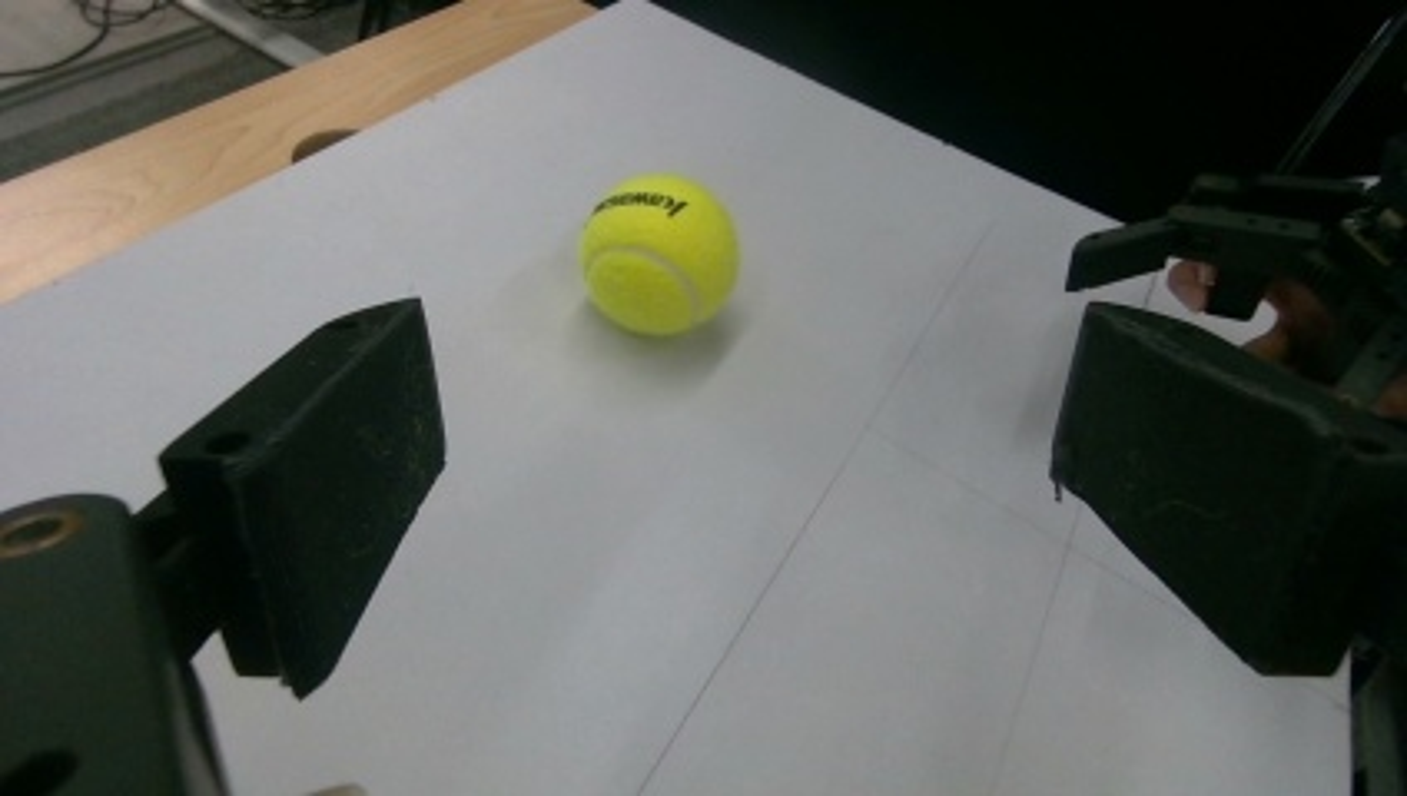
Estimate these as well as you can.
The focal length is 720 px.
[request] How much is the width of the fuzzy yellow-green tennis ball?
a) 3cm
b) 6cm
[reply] b
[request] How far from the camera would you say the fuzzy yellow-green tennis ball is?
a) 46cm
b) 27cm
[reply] b
